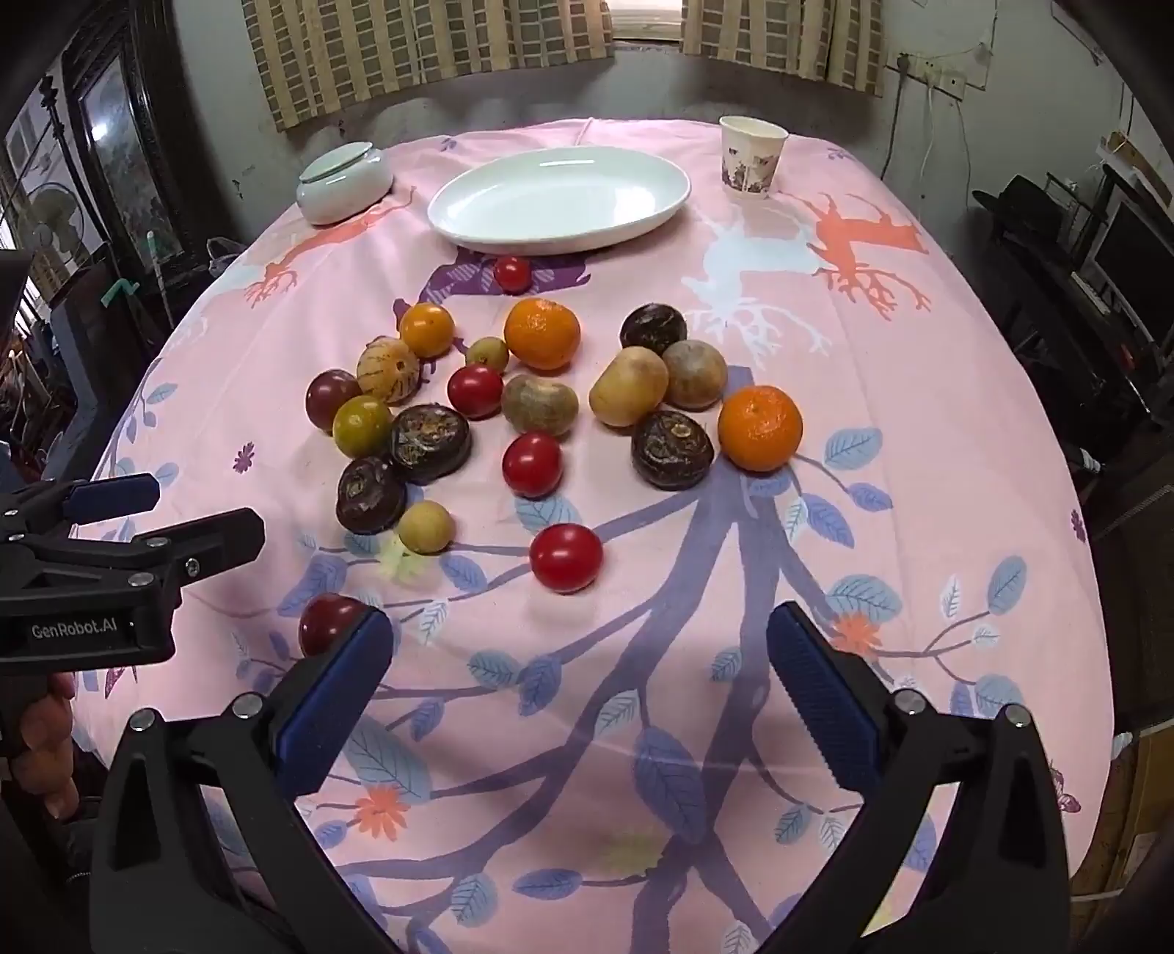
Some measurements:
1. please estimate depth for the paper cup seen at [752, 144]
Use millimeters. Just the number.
328
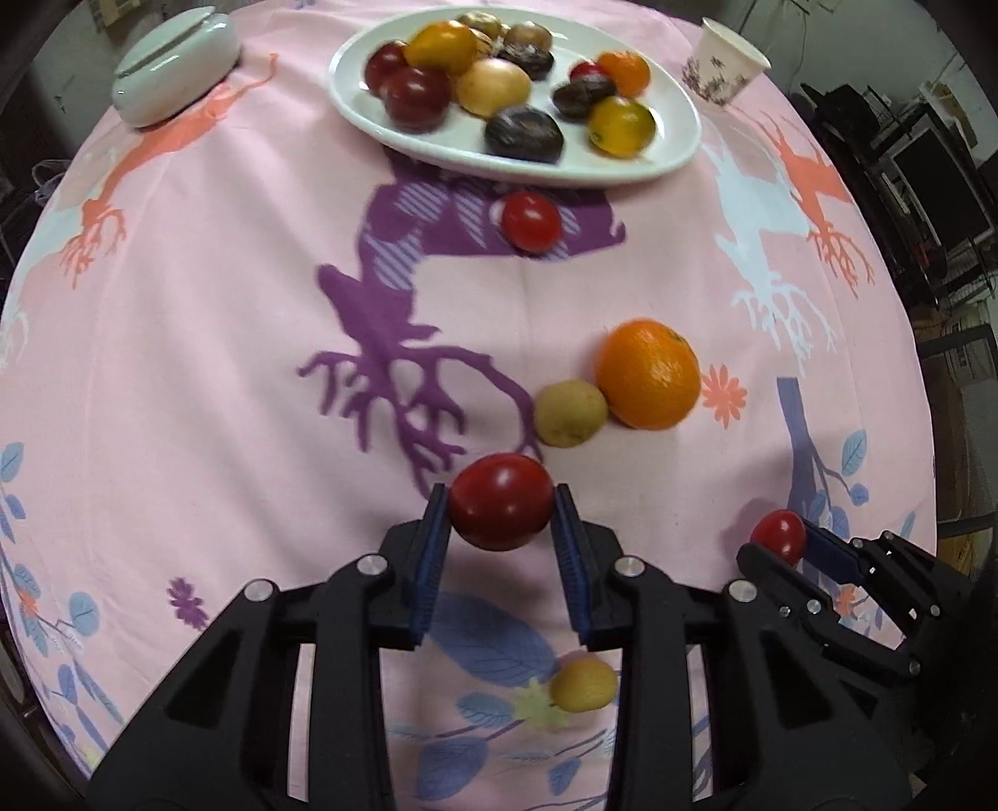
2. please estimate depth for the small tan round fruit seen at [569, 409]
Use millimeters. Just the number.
141
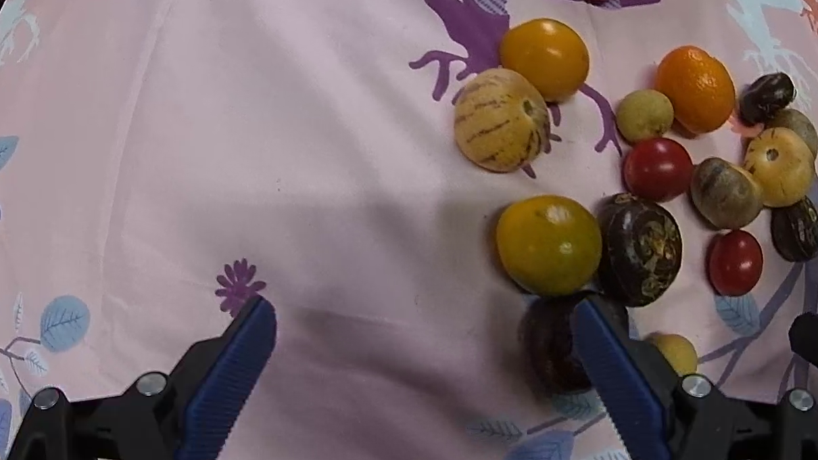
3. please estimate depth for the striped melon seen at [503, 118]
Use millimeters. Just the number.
152
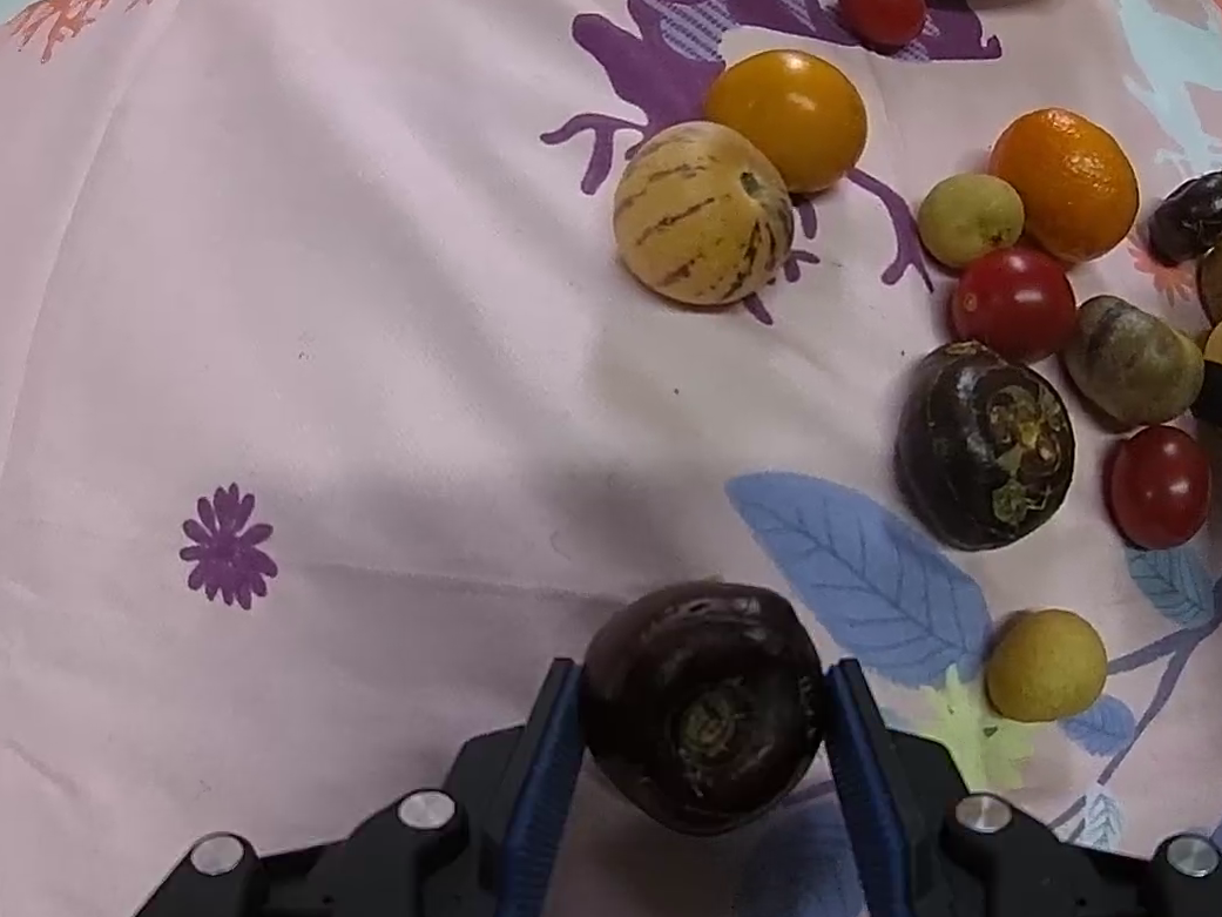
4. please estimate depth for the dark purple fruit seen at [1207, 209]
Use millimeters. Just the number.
178
